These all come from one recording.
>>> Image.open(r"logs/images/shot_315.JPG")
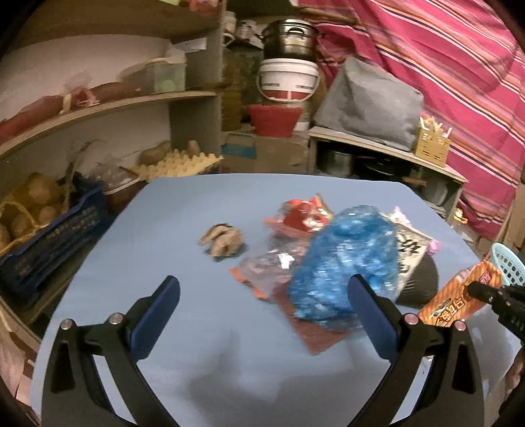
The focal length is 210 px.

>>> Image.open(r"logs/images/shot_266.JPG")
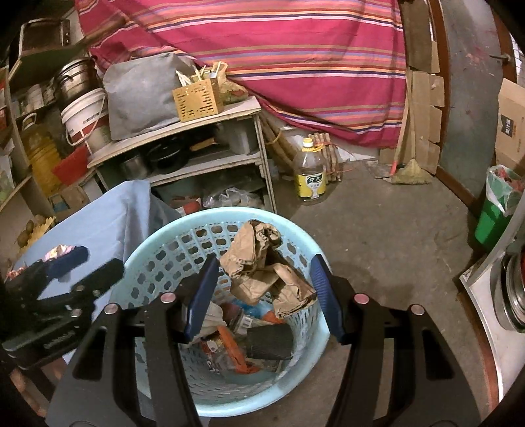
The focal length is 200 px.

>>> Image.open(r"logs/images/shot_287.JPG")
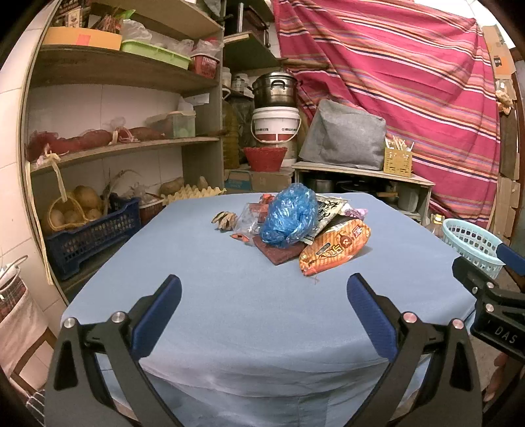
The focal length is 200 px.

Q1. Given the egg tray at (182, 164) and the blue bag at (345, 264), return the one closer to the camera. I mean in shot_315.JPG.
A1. The blue bag.

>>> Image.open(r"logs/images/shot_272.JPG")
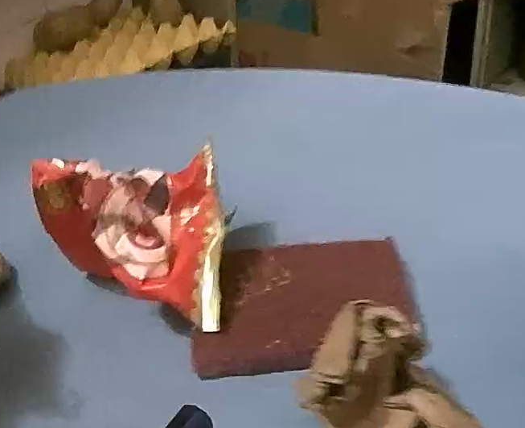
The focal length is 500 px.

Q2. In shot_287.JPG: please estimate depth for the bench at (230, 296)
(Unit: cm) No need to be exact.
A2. 25 centimetres.

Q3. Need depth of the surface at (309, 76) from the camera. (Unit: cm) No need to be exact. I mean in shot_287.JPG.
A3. 112 centimetres.

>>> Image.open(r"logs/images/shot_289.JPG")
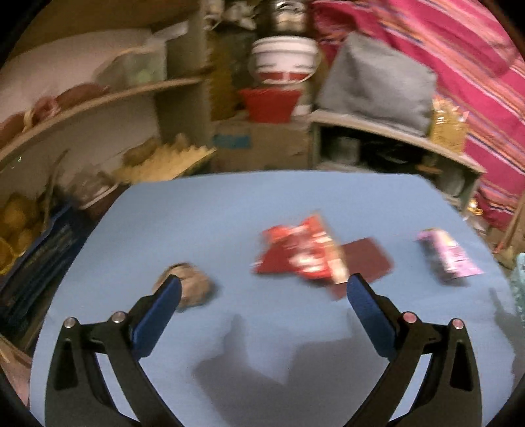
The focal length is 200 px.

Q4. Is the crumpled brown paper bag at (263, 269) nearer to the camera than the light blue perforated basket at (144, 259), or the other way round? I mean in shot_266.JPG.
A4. The crumpled brown paper bag.

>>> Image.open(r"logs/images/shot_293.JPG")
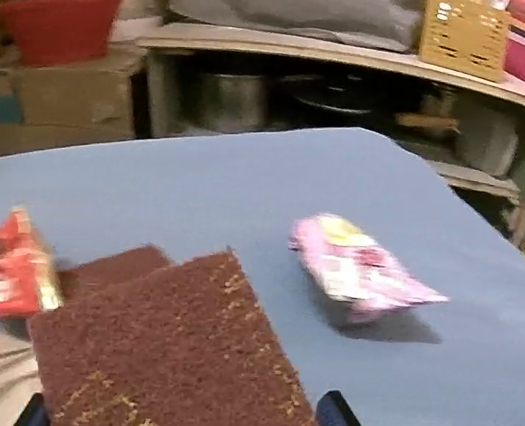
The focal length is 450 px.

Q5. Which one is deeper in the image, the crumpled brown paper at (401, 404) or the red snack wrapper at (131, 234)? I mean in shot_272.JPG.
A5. The red snack wrapper.

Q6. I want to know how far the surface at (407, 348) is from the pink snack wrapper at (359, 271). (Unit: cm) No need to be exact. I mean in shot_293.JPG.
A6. 5 centimetres.

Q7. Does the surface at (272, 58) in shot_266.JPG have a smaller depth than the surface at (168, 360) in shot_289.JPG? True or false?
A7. False.

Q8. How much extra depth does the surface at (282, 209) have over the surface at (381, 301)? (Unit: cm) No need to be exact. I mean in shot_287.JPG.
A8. 26 centimetres.

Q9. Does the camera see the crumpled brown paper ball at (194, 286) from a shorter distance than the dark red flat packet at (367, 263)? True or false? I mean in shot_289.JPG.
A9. True.

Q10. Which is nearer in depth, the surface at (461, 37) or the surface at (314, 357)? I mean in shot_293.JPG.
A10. The surface at (314, 357).

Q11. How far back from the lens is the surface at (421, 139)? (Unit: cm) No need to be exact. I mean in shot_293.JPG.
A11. 91 centimetres.

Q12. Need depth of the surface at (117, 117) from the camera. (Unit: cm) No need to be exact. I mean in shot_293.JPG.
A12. 64 centimetres.

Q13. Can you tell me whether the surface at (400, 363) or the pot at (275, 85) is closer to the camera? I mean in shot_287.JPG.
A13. The surface at (400, 363).

